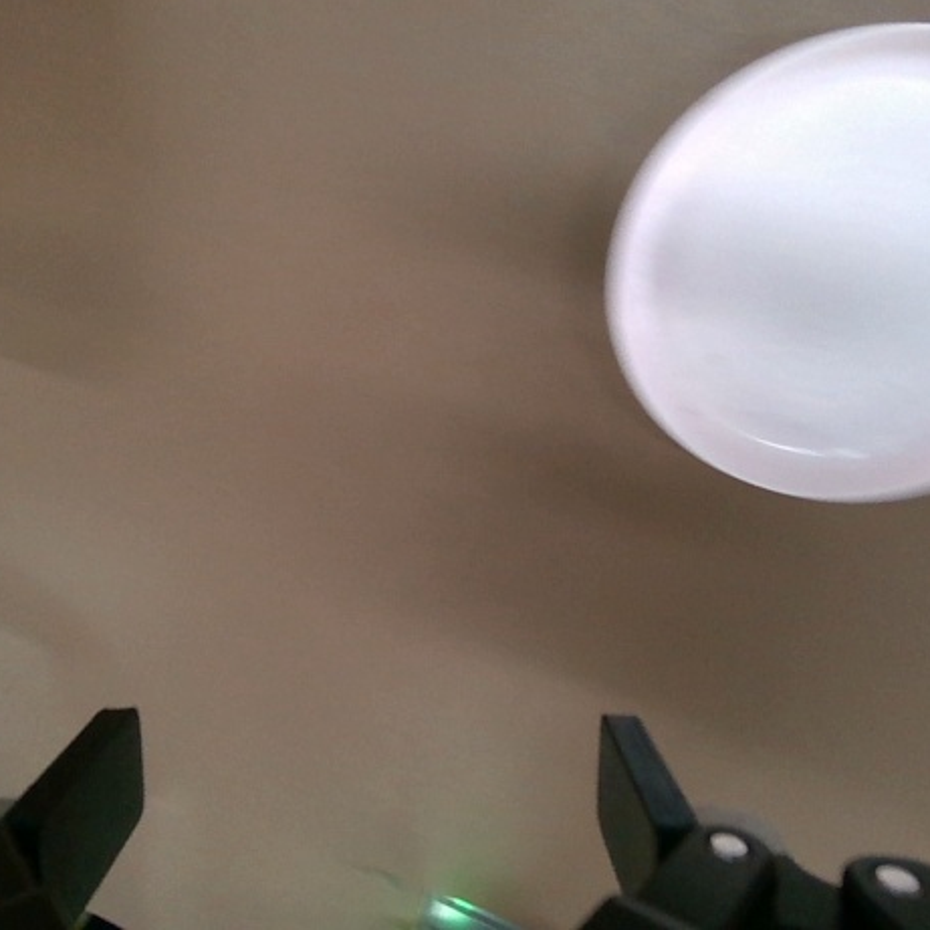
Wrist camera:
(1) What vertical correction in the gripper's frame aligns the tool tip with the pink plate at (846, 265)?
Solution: The TCP, moving up or down in the tool frame to center on the pink plate at (846, 265), needs to go 11.6 centimetres up.
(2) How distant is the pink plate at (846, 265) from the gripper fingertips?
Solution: From the end effector fingertips to the pink plate it is 27.2 centimetres.
